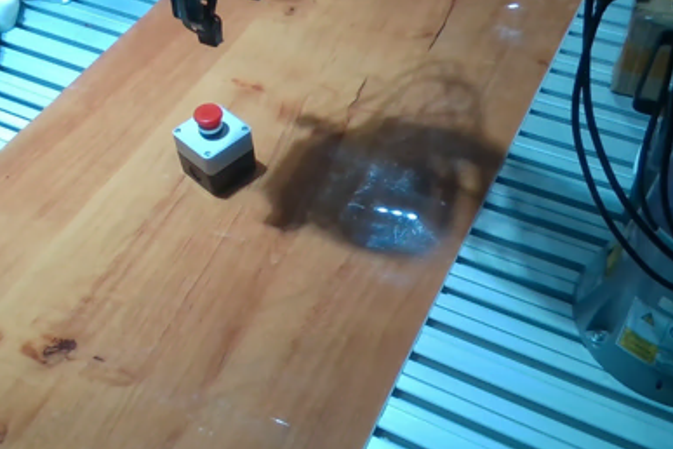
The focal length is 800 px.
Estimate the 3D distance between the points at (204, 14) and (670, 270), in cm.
48.7
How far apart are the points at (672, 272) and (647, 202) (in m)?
0.06
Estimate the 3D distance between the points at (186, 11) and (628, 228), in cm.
45.8
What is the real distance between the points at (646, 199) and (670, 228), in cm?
3.8
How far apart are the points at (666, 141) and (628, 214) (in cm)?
7.3
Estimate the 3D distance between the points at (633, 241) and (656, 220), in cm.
3.3
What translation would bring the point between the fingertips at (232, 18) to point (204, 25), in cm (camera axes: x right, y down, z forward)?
-2.0, 1.9, -5.7
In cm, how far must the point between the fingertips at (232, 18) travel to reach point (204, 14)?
7.0
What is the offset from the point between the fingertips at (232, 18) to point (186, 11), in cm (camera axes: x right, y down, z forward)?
-3.3, 1.0, -8.0
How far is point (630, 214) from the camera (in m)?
0.72
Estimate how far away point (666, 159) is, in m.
0.70
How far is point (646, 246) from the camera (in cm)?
69.8
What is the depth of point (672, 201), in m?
0.68
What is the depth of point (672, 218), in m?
0.68
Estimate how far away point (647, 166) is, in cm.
72.2
